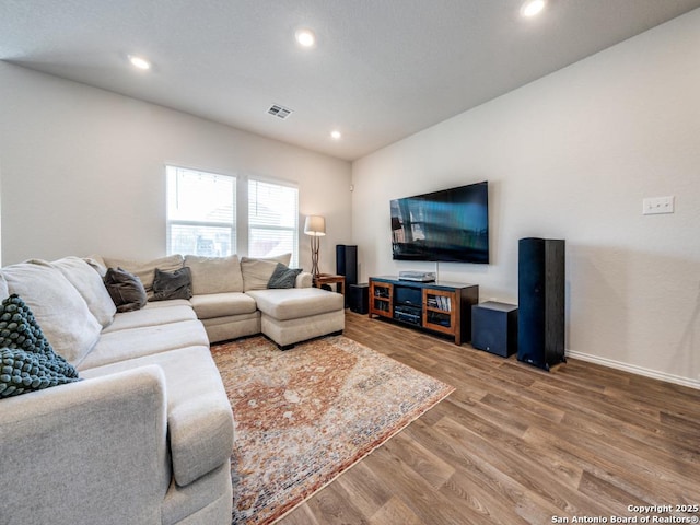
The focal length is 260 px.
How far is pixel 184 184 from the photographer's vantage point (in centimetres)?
322

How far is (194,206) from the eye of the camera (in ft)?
10.8

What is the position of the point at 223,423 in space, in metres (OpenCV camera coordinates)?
(-0.40, 0.52, 0.83)

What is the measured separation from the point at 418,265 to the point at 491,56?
2338 mm

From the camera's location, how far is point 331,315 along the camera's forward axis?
2.85 meters

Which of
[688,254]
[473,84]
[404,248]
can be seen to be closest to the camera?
[688,254]

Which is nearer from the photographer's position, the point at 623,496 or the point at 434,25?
the point at 623,496

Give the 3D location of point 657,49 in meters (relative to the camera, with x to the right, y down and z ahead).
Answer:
(2.29, -1.58, 1.91)

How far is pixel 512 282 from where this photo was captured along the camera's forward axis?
272 centimetres

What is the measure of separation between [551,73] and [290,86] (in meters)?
2.50

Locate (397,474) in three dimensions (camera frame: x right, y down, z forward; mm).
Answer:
(211, 939, 1145)

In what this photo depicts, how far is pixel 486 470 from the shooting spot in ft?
3.81

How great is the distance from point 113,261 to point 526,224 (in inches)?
168

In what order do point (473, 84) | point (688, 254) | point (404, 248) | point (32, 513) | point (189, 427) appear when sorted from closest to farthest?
point (32, 513) → point (189, 427) → point (688, 254) → point (473, 84) → point (404, 248)

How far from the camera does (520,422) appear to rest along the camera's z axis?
4.83 feet

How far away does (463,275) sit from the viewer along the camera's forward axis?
3.16m

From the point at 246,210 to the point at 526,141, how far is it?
344 cm

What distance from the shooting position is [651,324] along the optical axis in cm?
197

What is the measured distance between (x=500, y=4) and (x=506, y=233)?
6.13 feet

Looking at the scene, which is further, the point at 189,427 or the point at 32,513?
the point at 189,427

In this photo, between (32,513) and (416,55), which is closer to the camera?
(32,513)

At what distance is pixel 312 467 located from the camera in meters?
1.17

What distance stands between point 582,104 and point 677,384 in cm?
232
